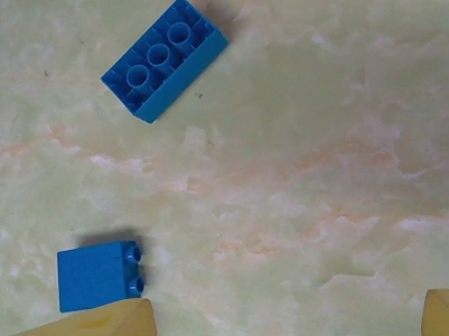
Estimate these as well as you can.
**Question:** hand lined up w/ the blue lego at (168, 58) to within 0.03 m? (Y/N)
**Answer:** N

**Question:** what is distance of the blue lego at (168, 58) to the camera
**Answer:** About 0.234 m from the camera.

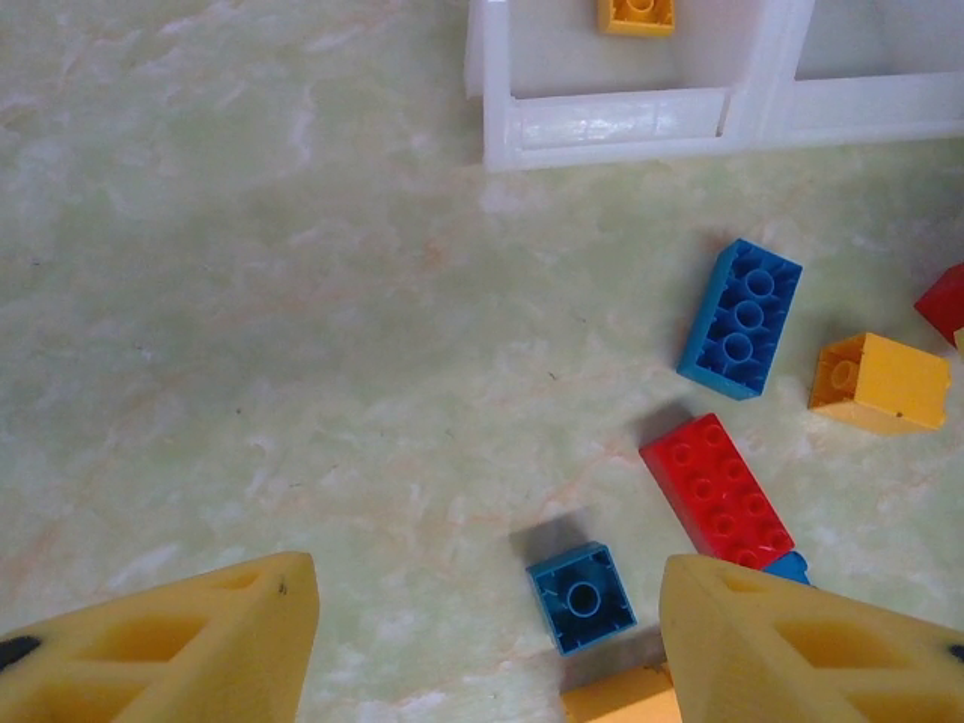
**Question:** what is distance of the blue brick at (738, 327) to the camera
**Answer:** About 0.256 m from the camera.

